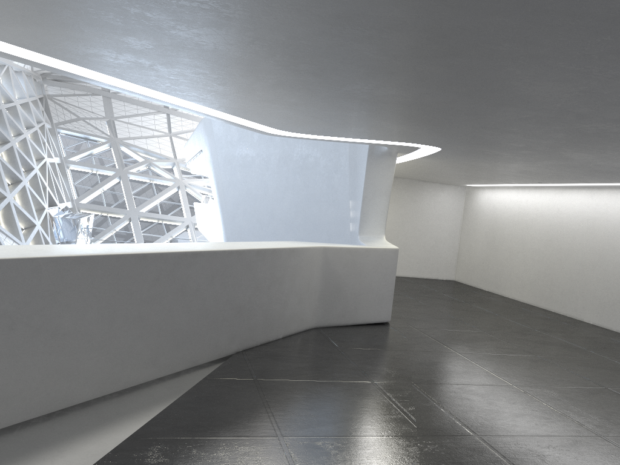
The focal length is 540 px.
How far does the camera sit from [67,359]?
19.0 feet

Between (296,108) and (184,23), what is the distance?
3.33 meters

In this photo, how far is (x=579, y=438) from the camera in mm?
6569

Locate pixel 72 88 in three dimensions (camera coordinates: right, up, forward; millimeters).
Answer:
(-22026, 13328, 49766)

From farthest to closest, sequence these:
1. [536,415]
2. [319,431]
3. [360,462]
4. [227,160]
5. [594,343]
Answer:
[227,160] → [594,343] → [536,415] → [319,431] → [360,462]

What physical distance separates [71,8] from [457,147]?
25.3 ft

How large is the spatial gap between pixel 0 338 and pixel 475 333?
9663mm

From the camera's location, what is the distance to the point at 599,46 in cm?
415

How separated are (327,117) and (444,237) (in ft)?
48.3

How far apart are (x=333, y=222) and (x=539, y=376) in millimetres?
8879

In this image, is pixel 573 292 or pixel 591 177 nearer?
pixel 591 177

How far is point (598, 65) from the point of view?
4.60 meters

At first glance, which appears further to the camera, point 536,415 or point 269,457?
point 536,415

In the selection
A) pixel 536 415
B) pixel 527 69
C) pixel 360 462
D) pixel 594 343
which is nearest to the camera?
pixel 527 69

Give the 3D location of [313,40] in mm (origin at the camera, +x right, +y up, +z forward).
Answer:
(28, 1627, 4558)

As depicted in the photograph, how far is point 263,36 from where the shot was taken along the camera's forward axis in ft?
14.8

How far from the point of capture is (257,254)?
8763mm

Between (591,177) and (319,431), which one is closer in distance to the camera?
(319,431)

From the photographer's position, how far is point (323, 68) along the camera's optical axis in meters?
5.41

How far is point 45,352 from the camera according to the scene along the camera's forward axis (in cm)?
555

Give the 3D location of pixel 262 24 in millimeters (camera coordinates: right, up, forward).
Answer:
(-376, 1644, 4243)

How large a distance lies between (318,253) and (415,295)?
7099mm

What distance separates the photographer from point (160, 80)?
6.47 meters
